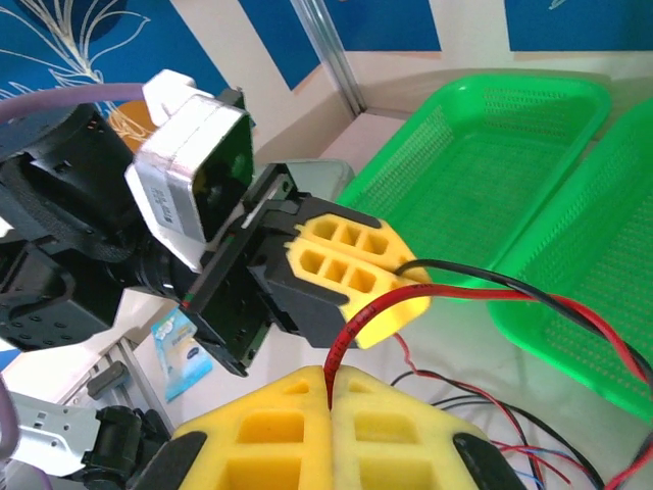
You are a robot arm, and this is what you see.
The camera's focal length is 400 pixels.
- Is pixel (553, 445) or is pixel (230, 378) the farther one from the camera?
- pixel (230, 378)
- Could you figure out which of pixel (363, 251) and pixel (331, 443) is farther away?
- pixel (363, 251)
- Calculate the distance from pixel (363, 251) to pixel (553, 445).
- 355 mm
